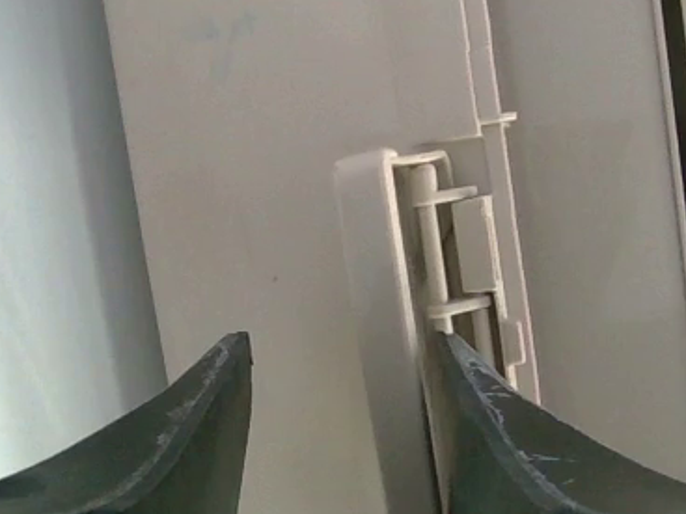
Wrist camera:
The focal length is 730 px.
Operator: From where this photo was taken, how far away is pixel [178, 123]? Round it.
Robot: 8 inches
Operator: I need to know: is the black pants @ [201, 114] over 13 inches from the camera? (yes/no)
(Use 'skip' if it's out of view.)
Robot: skip
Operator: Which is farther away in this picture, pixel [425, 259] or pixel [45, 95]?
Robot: pixel [45, 95]
